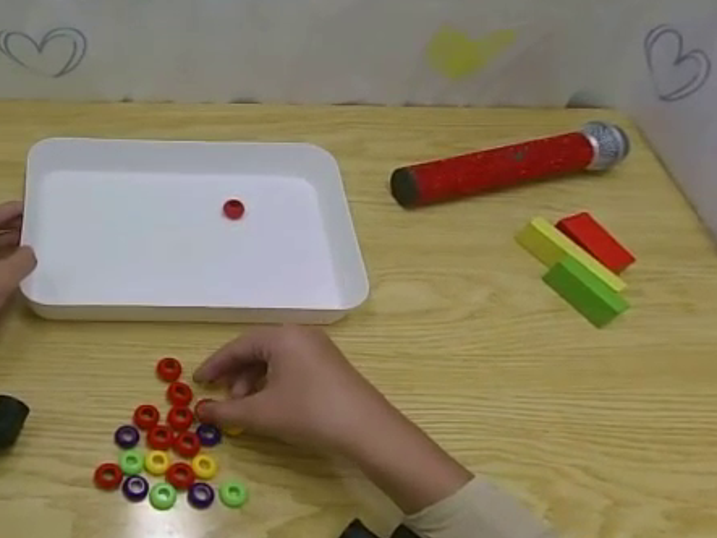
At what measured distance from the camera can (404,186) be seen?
72.2 cm

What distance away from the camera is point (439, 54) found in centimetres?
76.0

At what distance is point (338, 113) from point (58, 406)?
44.1 centimetres

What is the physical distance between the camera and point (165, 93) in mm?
724

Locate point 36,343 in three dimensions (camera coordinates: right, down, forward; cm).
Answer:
(-23.8, 6.6, 54.0)

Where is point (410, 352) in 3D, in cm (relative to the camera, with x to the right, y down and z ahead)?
(3.7, 7.1, 64.2)

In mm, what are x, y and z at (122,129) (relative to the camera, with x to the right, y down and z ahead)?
(-215, -147, 679)

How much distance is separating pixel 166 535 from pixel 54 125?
1.367 feet

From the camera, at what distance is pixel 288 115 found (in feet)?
2.511

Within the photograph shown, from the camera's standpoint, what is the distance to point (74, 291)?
0.563 m

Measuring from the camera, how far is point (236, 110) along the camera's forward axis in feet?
2.453

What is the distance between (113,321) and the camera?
0.569 meters

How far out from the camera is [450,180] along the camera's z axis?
0.739 m

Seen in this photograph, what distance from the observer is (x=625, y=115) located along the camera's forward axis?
0.886m
